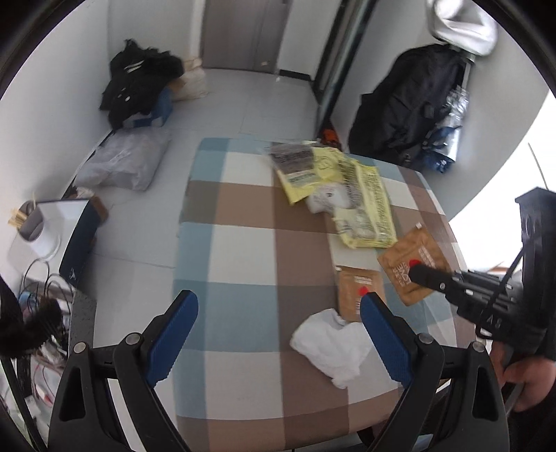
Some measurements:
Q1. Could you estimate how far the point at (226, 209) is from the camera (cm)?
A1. 23.2cm.

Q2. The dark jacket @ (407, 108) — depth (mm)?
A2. 346mm.

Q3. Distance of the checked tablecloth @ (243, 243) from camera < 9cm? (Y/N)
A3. N.

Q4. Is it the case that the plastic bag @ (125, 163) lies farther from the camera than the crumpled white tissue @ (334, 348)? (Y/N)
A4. Y.

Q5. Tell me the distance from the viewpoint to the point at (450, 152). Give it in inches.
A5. 12.9in.

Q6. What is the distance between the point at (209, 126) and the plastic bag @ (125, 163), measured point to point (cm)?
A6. 56.6cm.

